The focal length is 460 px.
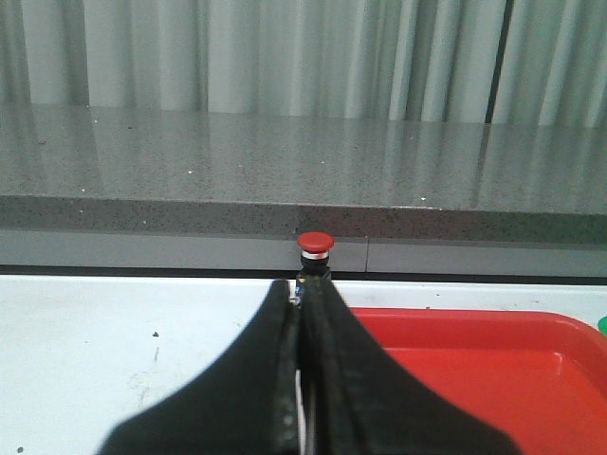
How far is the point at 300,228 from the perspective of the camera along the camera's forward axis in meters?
0.54

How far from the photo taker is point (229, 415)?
0.201ft

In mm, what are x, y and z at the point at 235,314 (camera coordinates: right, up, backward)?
(-71, -111, -480)

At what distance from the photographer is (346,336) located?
8.8 cm

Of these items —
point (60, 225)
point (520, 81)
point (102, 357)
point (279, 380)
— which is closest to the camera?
point (279, 380)

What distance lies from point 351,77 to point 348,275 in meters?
0.64

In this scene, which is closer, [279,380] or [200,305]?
[279,380]

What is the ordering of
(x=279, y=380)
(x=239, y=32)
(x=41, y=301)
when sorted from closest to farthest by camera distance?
(x=279, y=380) → (x=41, y=301) → (x=239, y=32)

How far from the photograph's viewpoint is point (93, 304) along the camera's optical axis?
488mm

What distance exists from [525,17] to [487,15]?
3.93 inches

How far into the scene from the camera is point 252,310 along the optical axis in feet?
1.61

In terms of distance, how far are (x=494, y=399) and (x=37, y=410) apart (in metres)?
0.35

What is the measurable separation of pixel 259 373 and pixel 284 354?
0.037ft

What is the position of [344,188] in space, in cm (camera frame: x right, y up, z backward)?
(5.1, 2.3, -58.7)

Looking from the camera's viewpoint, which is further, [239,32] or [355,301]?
[239,32]

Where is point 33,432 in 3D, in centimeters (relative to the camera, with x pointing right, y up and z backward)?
(-19.0, -15.9, -32.8)

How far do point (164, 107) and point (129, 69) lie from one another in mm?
114

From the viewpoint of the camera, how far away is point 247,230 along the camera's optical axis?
53.4cm

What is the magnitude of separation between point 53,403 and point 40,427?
2.4cm

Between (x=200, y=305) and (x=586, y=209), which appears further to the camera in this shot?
(x=586, y=209)

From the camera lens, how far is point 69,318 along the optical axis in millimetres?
462

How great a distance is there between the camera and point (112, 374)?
0.39 metres

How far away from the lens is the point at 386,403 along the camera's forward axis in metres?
0.07
